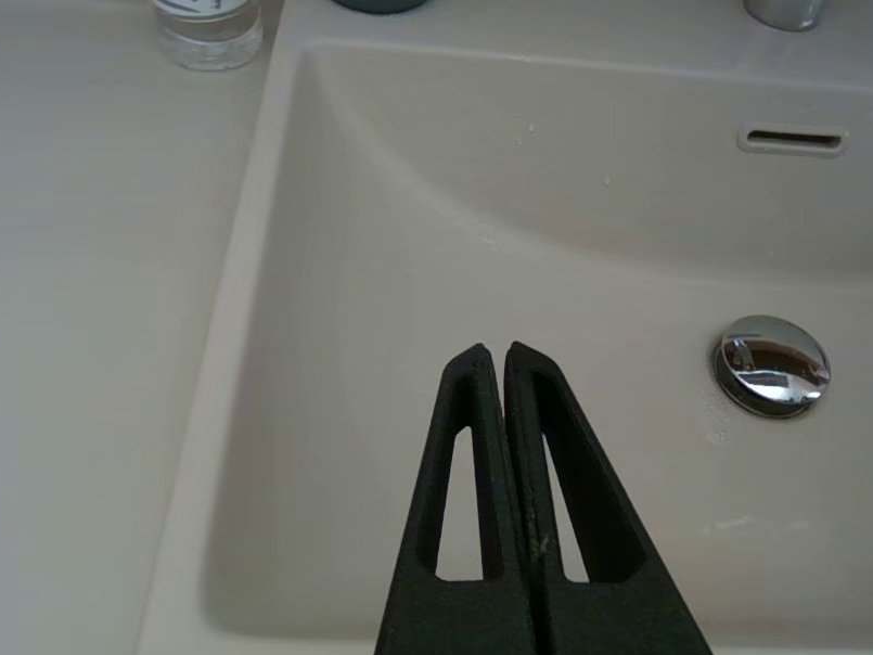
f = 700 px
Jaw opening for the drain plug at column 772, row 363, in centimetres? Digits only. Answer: 6.8
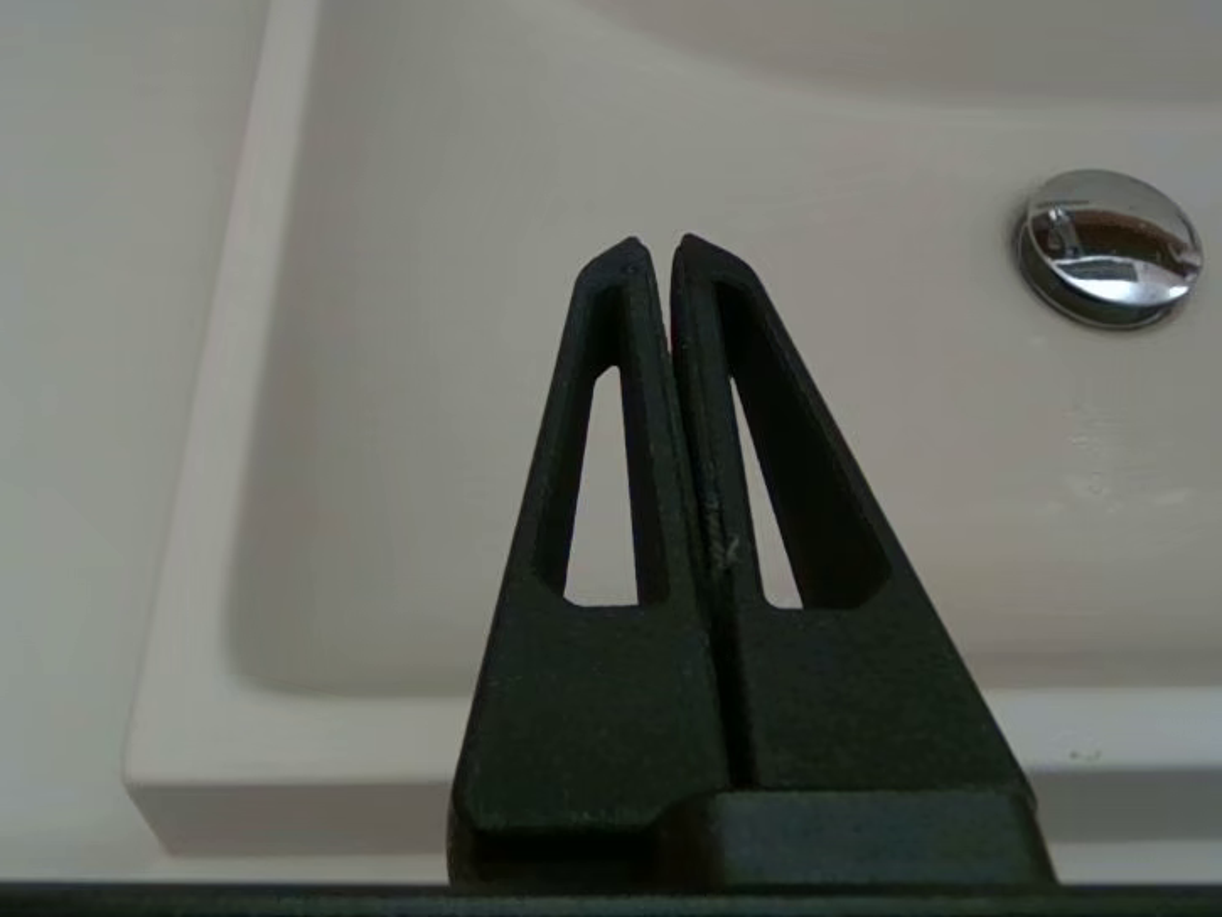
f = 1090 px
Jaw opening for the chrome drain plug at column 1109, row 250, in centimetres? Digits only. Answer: 7.0
